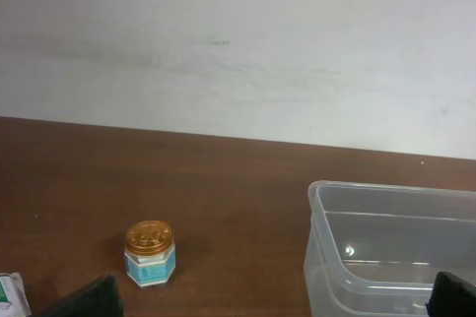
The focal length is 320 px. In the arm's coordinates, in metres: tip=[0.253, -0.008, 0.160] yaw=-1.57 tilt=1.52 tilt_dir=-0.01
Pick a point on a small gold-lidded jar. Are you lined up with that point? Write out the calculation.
Small gold-lidded jar: at (150, 252)
Spot straight below the gripper: below the image
Gap right in the image: about -0.093 m
Gap up in the image: about 0.142 m
Image right, in the arm's axes = (cos(yaw), sin(yaw)) = (cos(-1.57), sin(-1.57)) = (0.001, -1.000)
Image up, in the arm's axes = (-sin(yaw), cos(yaw)) = (1.000, 0.001)
Move = gap right * image right + gap up * image up = -0.093 * (0.001, -1.000) + 0.142 * (1.000, 0.001) = (0.142, 0.093) m
New position = tip + move = (0.253, -0.008) + (0.142, 0.093) = (0.395, 0.085) m
Length of the move = sqrt(0.142^2 + 0.093^2) = 0.170 m
Lined up (within 0.02 m)? 0.170 >= 0.02, so no
